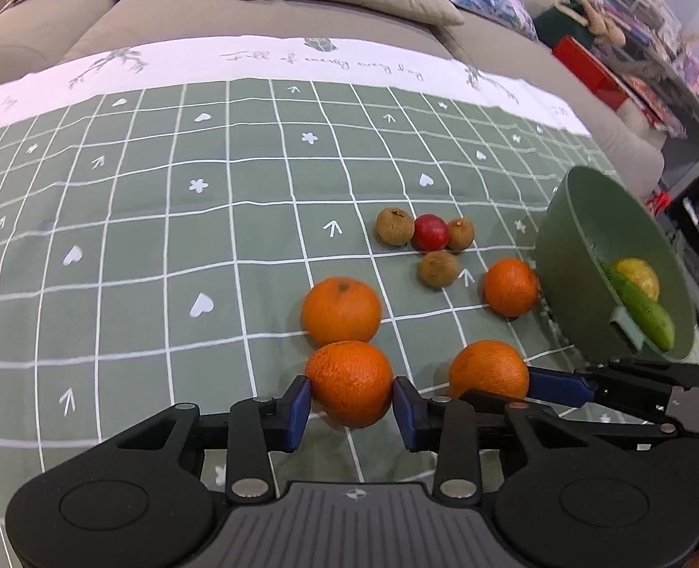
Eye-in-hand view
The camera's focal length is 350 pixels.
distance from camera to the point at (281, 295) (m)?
0.215
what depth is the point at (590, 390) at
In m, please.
0.149
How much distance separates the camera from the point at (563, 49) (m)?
0.780
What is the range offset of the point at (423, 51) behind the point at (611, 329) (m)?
0.315
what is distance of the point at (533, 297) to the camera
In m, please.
0.230
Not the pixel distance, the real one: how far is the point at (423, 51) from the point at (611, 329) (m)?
0.538
